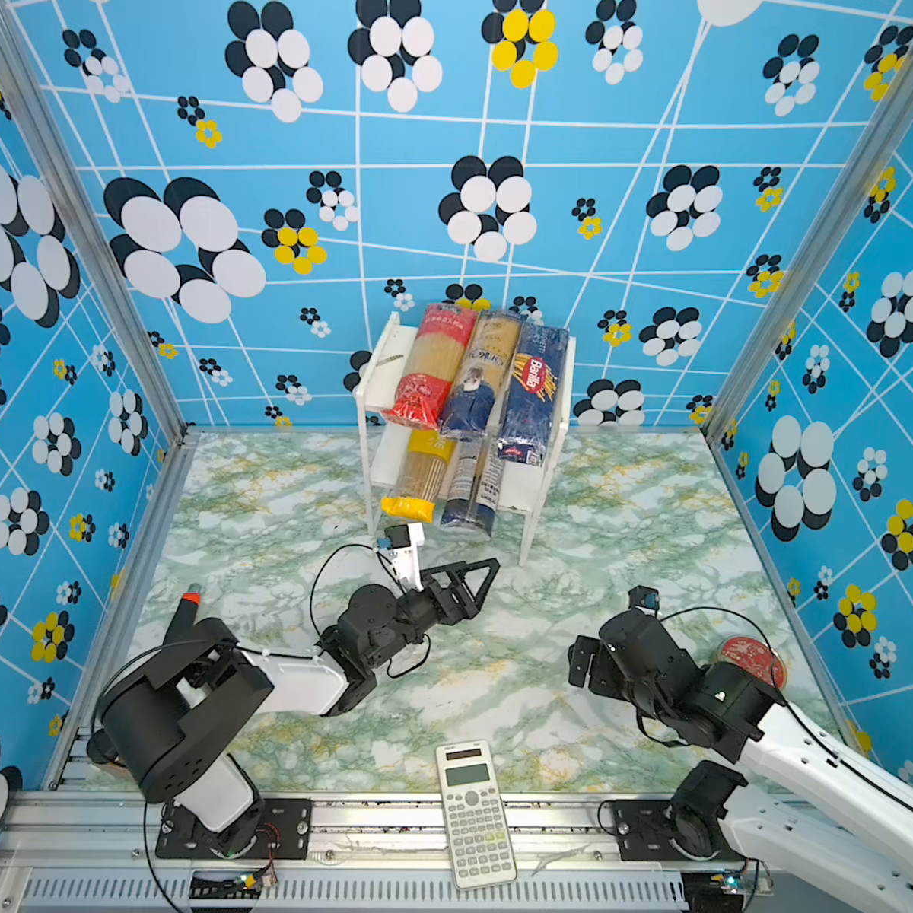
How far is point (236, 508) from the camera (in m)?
1.102
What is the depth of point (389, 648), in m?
0.704
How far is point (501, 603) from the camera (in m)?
0.961
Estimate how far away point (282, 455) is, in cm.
118.5
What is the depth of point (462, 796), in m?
0.765
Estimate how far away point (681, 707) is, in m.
0.565
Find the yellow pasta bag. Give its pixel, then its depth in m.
(431, 451), 0.930 m
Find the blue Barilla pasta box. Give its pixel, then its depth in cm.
(539, 368), 78.4 cm
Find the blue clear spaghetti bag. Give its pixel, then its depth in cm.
(473, 408), 73.8 cm
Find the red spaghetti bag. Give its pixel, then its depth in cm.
(421, 398), 74.2 cm
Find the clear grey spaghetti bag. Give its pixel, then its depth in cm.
(475, 486), 88.1 cm
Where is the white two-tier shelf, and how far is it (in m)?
(523, 490), 0.898 m
